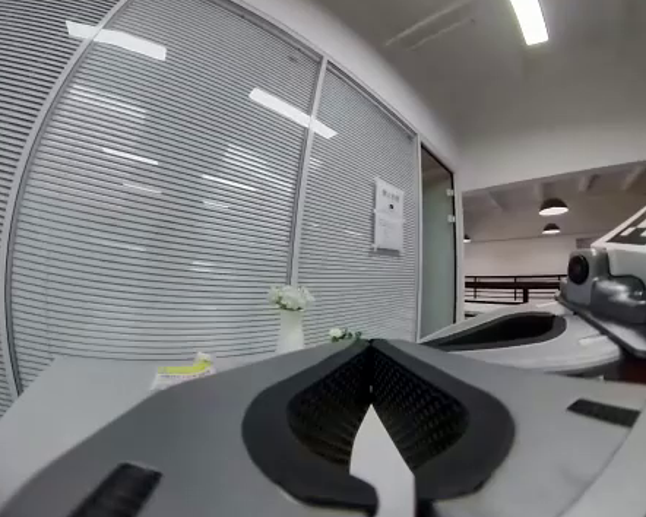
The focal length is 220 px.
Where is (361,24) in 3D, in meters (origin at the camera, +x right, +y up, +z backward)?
(0.234, 2.077, -1.291)

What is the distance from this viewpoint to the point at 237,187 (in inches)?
35.50

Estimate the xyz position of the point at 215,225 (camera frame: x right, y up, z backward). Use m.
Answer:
(-0.431, 0.121, -0.857)

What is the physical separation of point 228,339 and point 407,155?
6.003 feet

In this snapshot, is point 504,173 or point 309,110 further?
point 504,173

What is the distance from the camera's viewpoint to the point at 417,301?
169.4 centimetres

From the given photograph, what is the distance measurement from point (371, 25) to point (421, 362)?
101.05 inches

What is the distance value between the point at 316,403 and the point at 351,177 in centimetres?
134.3

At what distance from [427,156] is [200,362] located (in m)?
2.492

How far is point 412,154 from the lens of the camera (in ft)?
5.712

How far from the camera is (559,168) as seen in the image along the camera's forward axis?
53.58 inches

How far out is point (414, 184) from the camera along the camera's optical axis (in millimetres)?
1724

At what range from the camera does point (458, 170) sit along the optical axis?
2315mm

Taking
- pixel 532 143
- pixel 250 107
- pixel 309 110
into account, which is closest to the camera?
pixel 250 107

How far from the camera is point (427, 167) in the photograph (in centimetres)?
223.5

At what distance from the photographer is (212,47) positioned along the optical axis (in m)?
0.748

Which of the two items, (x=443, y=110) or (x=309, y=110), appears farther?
(x=443, y=110)

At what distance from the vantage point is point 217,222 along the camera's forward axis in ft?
2.820

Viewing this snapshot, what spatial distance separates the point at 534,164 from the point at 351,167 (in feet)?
7.234

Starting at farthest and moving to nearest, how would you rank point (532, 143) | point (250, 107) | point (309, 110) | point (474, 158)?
point (474, 158) > point (532, 143) > point (309, 110) > point (250, 107)

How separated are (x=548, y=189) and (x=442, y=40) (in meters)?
3.038

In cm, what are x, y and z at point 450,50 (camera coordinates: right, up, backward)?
(135.2, 236.7, -154.2)

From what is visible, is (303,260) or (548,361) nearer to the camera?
(548,361)
